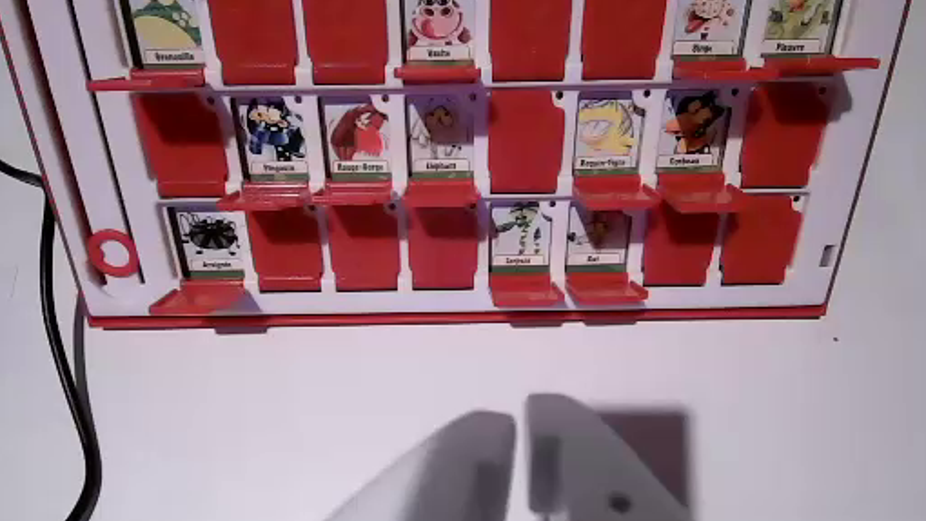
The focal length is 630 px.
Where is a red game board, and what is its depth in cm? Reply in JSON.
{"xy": [449, 311], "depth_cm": 27.4}
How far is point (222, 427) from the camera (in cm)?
26.4
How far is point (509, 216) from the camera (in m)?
0.254
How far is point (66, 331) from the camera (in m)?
0.282
